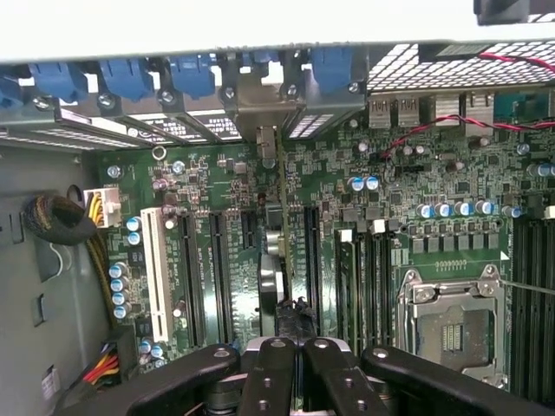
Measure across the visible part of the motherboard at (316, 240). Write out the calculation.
Real size ≈ 28.3 cm
Edges: (105, 231), (524, 250)
Size in the image = √((524 − 105)² + (250 − 231)²) = 419 px
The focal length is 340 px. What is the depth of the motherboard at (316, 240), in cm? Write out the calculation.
Depth = focal length × real size / size in the image = 340 × 28.3 / 419 = 23.0 cm
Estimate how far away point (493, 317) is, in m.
0.237
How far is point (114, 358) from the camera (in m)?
0.208
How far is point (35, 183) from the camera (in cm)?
16.9
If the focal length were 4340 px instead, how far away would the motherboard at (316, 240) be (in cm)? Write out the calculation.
Depth = focal length × real size / size in the image = 4340 × 28.3 / 419 = 293.1 cm
